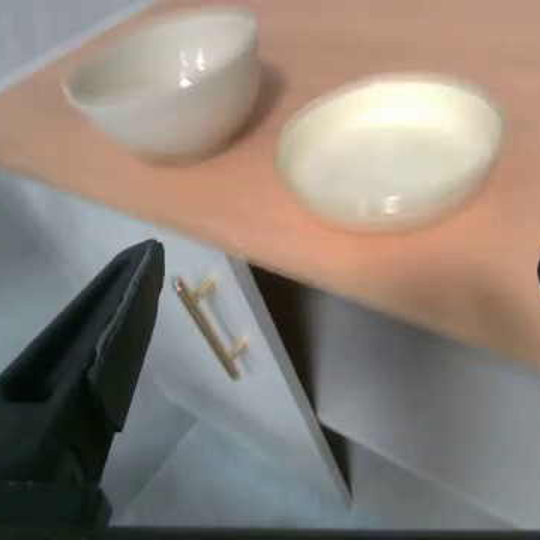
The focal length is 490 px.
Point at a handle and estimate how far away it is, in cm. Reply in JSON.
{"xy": [192, 297], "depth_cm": 41.7}
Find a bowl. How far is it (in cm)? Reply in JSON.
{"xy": [192, 87], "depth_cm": 31.1}
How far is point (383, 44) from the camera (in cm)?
42.9
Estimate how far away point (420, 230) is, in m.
0.250
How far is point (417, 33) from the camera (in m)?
0.434
